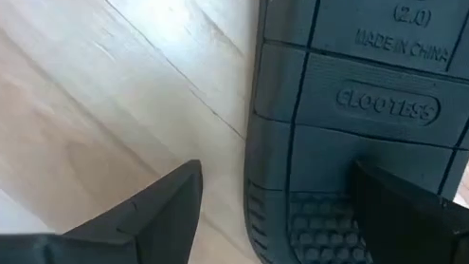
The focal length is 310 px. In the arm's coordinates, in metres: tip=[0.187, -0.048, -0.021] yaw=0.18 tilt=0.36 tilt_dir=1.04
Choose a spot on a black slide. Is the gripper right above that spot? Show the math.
Black slide: pixel (399, 25)
Spot straight below the gripper: (275, 170)
Error right in the picture ~ 0.028 m
Error up in the picture ~ 0.047 m
Picture right, in the arm's axes = (cos(yaw), sin(yaw)) = (cos(0.18), sin(0.18)) = (0.984, 0.179)
Picture up, in the arm's axes = (-sin(yaw), cos(yaw)) = (-0.179, 0.984)
Move = error right * picture right + error up * picture up = 0.028 * (0.984, 0.179) + 0.047 * (-0.179, 0.984) = (0.019, 0.051) m
New position = tip + move = (0.187, -0.048) + (0.019, 0.051) = (0.206, 0.003) m
Distance to move = sqrt(0.019**2 + 0.051**2) = 0.054 m
Lined up (within 0.02 m)? 0.054 >= 0.02, so no
